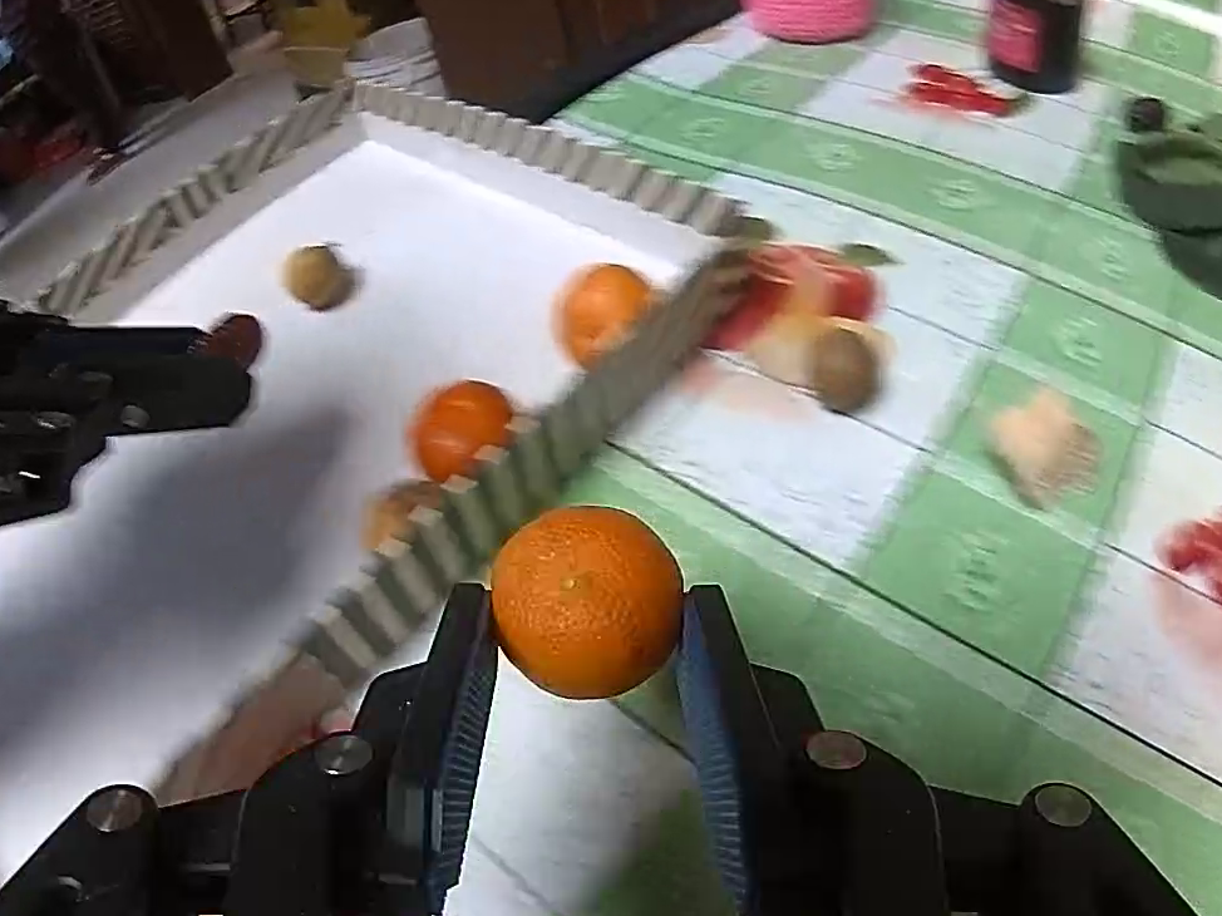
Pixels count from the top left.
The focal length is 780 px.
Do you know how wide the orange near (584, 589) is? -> Around 2.8 centimetres, I'd say.
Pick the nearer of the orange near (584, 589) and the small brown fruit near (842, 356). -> Going with the orange.
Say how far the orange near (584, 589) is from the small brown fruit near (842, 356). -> Around 13.0 centimetres, point to point.
